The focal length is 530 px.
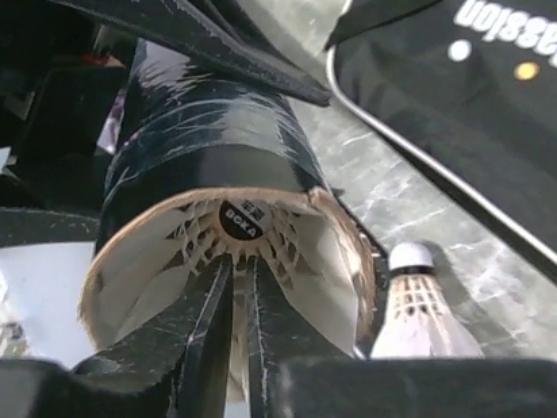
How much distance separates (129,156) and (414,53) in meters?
0.225

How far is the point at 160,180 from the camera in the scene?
119 millimetres

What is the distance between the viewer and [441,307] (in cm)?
31.3

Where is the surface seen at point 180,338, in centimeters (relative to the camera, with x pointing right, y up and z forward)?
(-1.7, -2.2, 8.9)

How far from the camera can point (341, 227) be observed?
0.120 m

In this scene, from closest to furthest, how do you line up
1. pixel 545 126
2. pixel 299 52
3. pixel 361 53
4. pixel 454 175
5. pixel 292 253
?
pixel 292 253
pixel 545 126
pixel 454 175
pixel 361 53
pixel 299 52

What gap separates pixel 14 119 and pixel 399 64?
0.222 m

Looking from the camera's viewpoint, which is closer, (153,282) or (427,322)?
(153,282)

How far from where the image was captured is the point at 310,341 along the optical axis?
0.286 feet

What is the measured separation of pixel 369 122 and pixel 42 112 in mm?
207

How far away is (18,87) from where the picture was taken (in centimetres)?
16.9

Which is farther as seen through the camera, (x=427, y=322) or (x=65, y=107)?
(x=427, y=322)

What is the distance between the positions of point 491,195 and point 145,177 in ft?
0.708

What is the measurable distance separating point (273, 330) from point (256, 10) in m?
0.391

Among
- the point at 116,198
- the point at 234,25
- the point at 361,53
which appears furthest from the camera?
the point at 361,53

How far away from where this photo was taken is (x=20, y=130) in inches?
7.41

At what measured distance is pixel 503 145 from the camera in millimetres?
282

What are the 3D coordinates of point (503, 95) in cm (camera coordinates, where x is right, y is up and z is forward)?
(11.8, 6.0, 28.1)

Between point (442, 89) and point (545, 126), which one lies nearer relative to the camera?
point (545, 126)

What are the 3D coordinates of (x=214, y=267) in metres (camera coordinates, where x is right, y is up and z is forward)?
(-0.017, -0.016, 0.143)

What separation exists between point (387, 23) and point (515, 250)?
6.07 inches

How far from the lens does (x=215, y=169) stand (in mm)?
115

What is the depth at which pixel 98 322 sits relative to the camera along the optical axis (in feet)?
0.399
